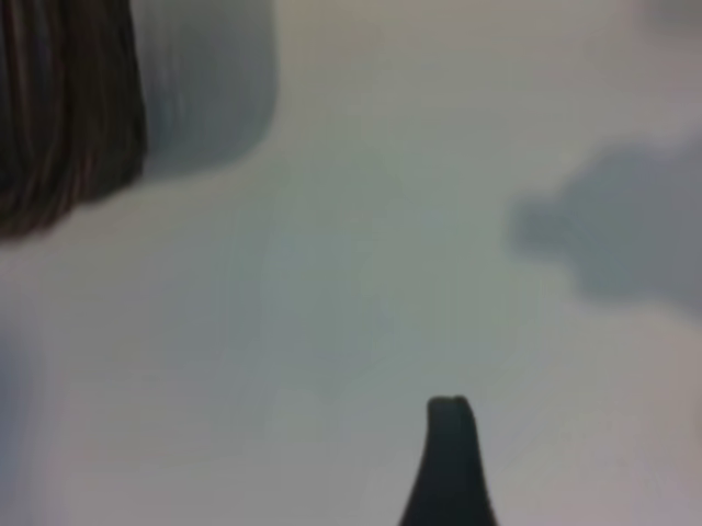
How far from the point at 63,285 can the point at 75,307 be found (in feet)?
0.06

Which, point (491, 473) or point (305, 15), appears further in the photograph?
point (305, 15)

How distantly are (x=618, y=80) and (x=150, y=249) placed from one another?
0.980ft

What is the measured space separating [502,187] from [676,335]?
0.372 feet

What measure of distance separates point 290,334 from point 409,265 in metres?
0.08

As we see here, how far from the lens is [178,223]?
1.203 feet

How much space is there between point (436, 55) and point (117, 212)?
0.23 meters

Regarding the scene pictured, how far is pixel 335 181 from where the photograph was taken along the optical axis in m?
0.34

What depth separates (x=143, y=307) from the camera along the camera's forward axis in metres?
0.36

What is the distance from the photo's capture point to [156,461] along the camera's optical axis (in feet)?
1.08

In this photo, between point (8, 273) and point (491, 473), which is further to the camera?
point (8, 273)

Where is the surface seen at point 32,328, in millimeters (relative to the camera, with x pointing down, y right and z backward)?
(51, -213, -376)

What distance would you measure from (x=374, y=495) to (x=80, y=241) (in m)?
0.25

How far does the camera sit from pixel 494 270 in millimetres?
306

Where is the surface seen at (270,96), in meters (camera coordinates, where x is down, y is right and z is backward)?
(-0.101, -0.055, -0.371)

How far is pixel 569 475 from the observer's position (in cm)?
27.1

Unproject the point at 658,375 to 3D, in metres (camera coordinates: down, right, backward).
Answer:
(0.060, 0.146, -0.272)

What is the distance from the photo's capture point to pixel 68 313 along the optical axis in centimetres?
37.1

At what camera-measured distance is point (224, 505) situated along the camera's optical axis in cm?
31.2

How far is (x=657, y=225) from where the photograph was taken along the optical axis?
11.43 inches
